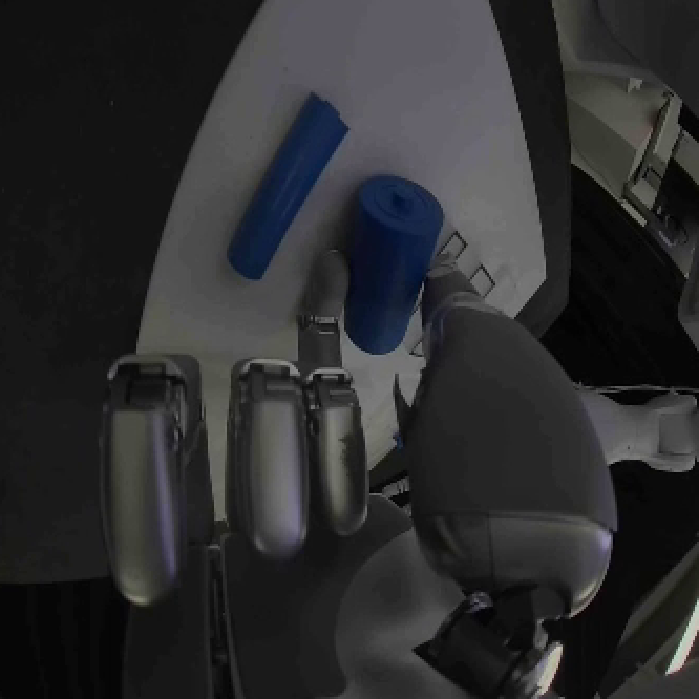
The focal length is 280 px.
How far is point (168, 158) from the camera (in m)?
0.066
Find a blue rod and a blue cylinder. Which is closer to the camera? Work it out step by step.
Blue rod: pixel (286, 185), depth ≈ 8.1 cm
Blue cylinder: pixel (387, 263), depth ≈ 10.2 cm
Depths: 8.1 < 10.2
Closer: blue rod
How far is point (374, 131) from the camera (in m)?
0.096
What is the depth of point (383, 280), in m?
0.107
